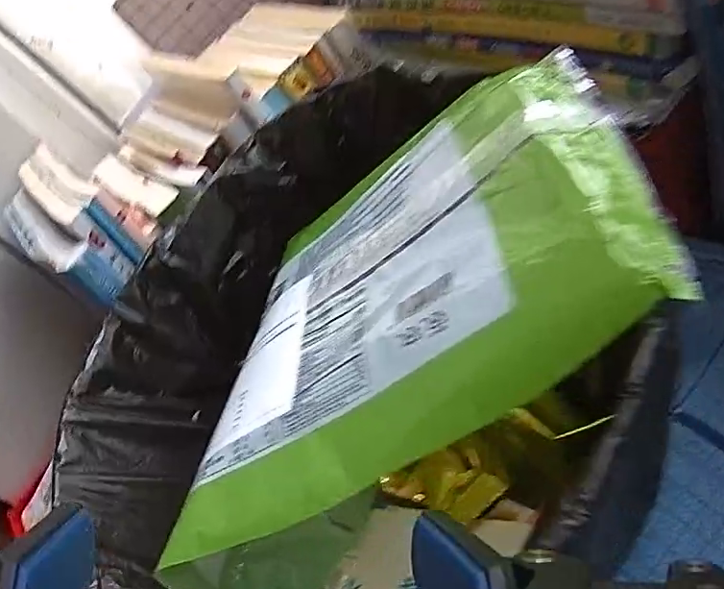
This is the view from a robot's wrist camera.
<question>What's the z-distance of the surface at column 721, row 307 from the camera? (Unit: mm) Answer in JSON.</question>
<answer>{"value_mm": 418}</answer>
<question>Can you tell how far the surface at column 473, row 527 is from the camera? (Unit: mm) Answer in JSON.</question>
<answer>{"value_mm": 297}</answer>
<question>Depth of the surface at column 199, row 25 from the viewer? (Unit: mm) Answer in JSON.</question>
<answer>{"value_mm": 593}</answer>
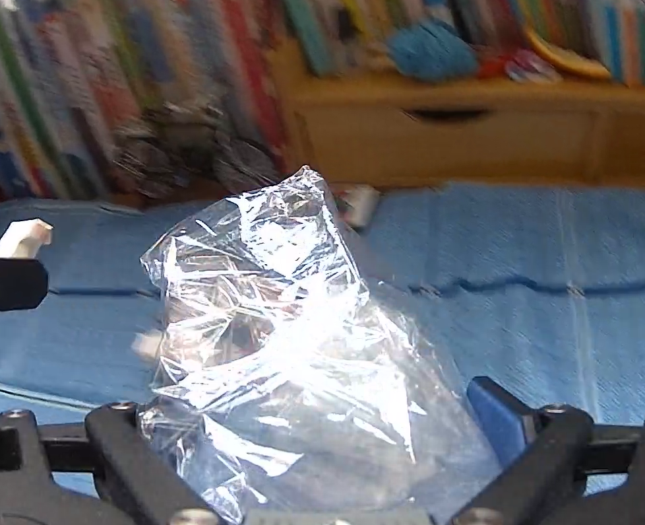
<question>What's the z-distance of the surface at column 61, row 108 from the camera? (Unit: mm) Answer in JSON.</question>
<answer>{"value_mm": 431}</answer>
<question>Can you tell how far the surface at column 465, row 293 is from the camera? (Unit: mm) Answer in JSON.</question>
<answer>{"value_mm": 313}</answer>
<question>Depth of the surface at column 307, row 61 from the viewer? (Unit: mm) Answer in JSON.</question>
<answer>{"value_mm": 384}</answer>
